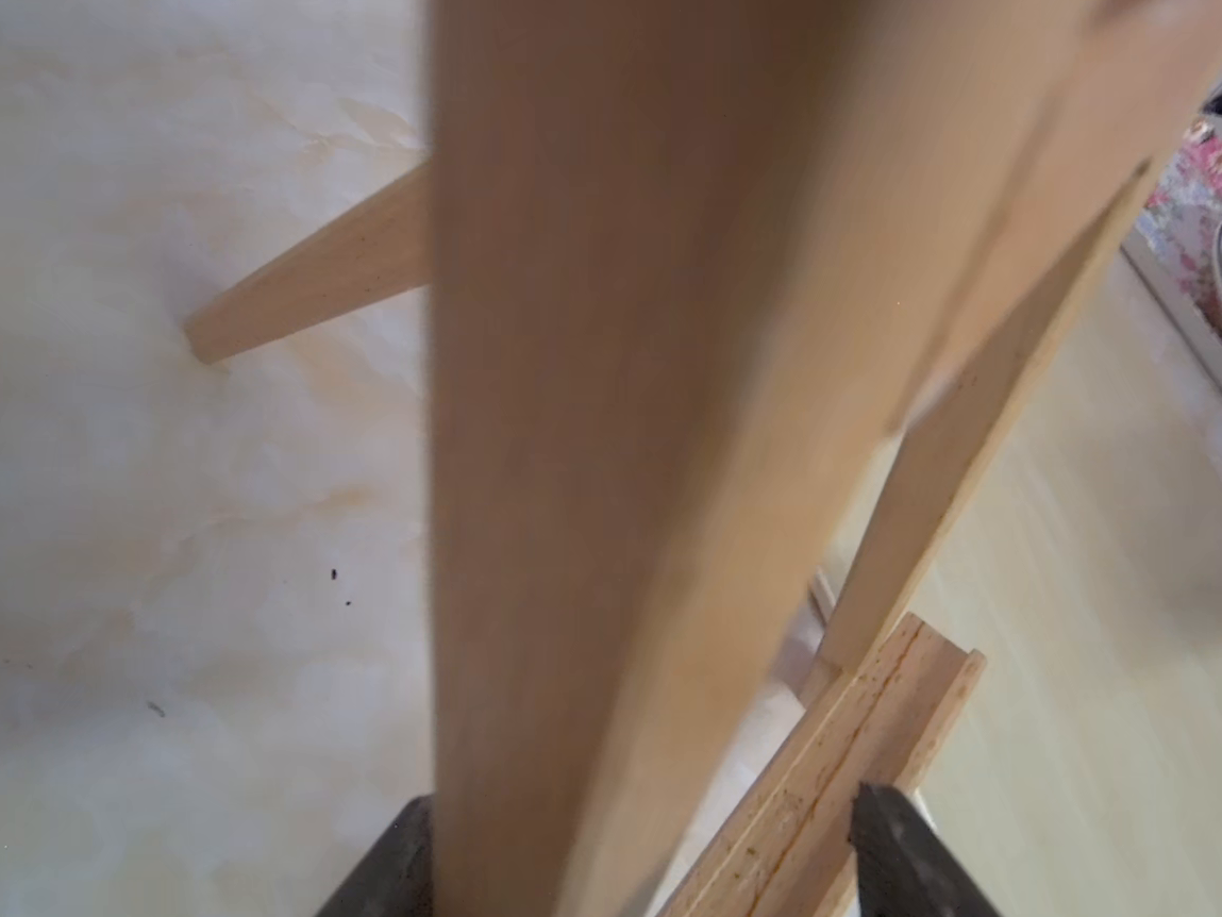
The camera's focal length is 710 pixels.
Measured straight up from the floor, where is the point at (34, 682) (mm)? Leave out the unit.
0
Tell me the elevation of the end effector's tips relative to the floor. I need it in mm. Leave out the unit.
127
